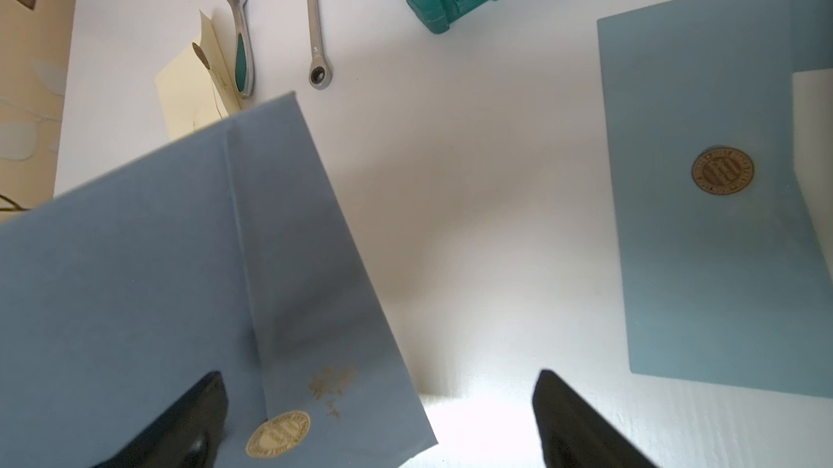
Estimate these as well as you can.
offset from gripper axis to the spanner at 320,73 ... Left by 5.8 cm, up by 5.3 cm
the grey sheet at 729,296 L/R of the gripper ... Right
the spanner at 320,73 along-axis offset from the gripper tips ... 28.9 cm
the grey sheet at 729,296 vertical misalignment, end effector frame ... Down by 3.9 cm
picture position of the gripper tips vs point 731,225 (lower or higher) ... Lower
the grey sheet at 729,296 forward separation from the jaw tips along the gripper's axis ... 8.5 cm
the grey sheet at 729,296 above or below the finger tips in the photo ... Above
